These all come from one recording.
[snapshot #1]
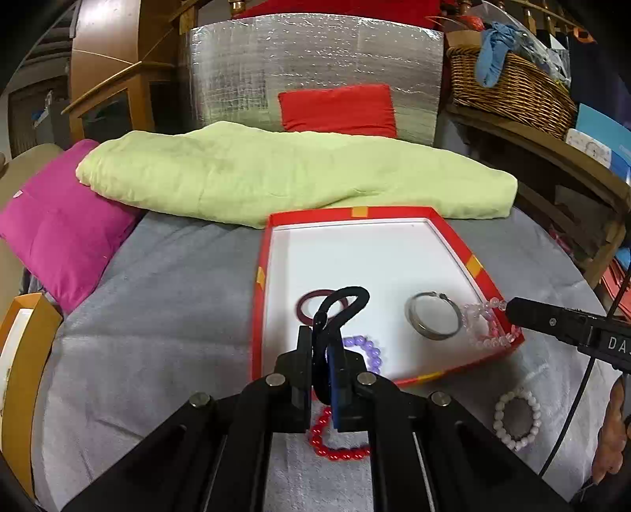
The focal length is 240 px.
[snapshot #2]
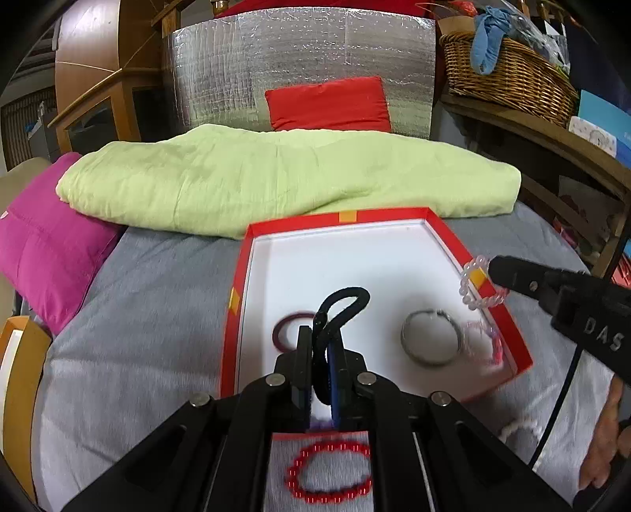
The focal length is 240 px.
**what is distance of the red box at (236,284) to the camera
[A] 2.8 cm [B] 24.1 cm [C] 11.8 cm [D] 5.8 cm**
B

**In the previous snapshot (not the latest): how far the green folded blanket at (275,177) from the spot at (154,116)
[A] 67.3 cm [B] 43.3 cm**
A

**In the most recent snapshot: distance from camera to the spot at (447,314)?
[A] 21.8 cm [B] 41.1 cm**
A

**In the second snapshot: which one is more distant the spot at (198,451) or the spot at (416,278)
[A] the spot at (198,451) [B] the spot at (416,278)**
B

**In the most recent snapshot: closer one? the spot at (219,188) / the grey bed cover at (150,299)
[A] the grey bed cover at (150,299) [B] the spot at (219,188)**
A

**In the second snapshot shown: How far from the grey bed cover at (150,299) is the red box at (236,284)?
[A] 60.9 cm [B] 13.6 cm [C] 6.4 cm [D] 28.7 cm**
B

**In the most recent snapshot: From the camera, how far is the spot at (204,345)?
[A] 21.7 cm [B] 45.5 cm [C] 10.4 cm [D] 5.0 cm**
A

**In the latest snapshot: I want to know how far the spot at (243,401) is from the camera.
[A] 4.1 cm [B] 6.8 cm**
B

